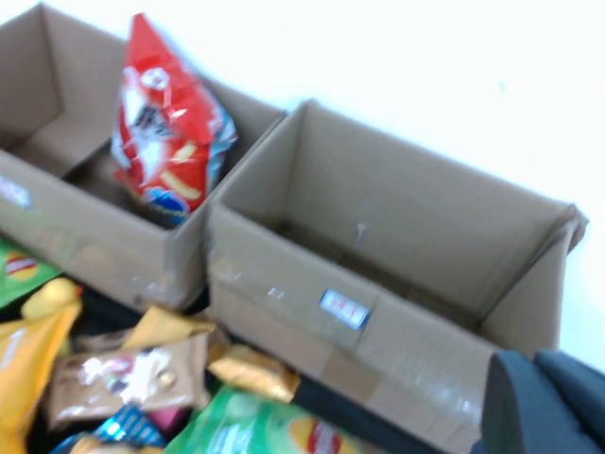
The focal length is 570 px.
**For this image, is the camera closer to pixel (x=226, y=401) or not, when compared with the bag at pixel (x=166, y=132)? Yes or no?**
Yes

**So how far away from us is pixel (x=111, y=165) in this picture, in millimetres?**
703 millimetres

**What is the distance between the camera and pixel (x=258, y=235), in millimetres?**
444 millimetres

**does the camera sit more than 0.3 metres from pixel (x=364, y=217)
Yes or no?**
Yes

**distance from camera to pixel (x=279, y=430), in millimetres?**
457 millimetres

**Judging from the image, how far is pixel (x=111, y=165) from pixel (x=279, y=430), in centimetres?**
40.7 centimetres

